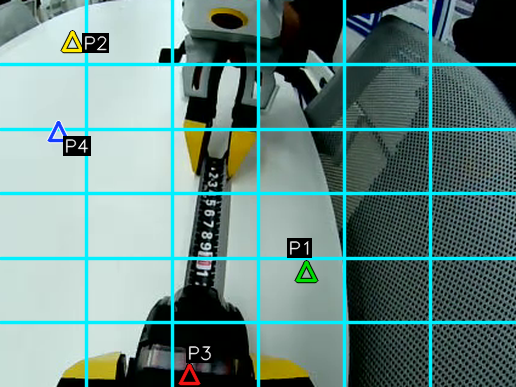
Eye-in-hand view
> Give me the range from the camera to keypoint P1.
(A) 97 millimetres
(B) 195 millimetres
(B) 195 millimetres
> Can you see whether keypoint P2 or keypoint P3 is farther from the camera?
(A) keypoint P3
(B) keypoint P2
(B) keypoint P2
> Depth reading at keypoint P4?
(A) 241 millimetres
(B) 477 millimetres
(A) 241 millimetres
